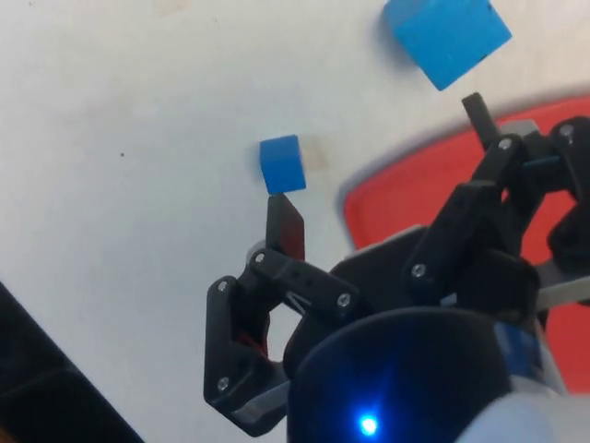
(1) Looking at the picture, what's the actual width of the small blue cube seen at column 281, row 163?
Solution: Approximately 3 cm.
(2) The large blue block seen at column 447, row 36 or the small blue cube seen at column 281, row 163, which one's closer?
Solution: The closer one is the large blue block.
